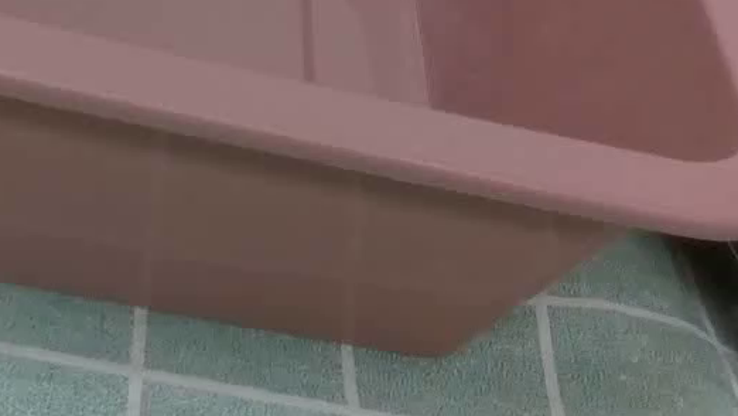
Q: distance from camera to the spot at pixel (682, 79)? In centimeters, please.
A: about 26.2 cm
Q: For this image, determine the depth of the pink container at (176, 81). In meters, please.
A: about 0.192 m
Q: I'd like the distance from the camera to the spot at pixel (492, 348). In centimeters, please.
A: about 29.9 cm
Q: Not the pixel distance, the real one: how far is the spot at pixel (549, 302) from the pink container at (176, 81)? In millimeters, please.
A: about 148 mm
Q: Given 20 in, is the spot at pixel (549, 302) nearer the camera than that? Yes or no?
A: yes
